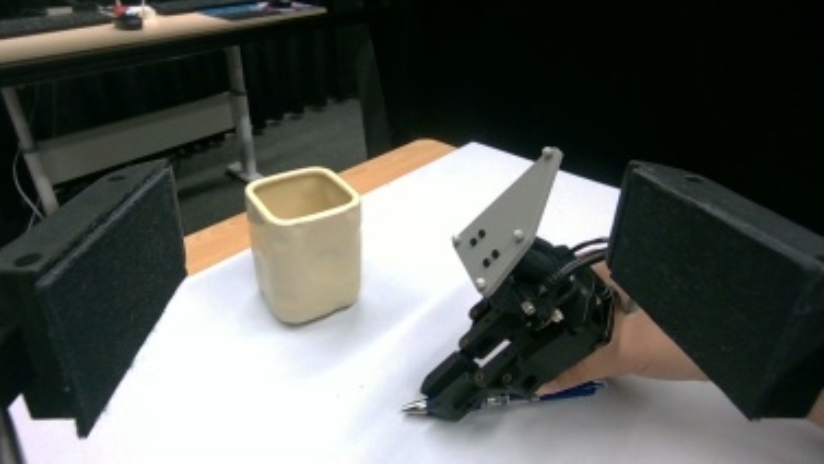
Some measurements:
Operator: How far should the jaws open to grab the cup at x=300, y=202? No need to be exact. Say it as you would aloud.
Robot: Nine centimetres.
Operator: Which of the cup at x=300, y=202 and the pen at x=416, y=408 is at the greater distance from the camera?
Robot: The cup.
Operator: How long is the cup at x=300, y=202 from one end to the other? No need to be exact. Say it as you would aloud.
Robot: Thirteen centimetres.
